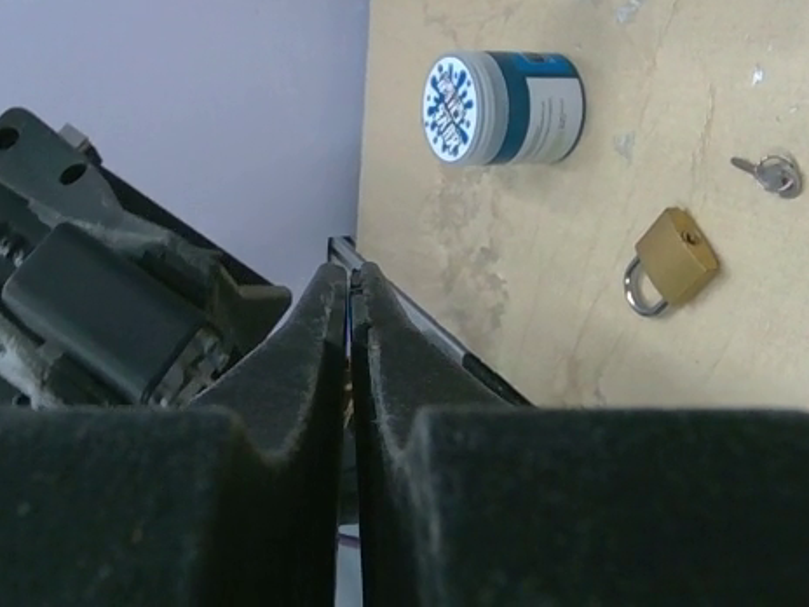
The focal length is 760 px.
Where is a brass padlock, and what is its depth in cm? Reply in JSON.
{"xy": [677, 262], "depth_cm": 35.1}
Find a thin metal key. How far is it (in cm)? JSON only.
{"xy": [775, 171], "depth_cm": 31.3}
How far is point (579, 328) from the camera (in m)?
0.438
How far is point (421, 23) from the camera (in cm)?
59.3
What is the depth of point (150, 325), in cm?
11.8
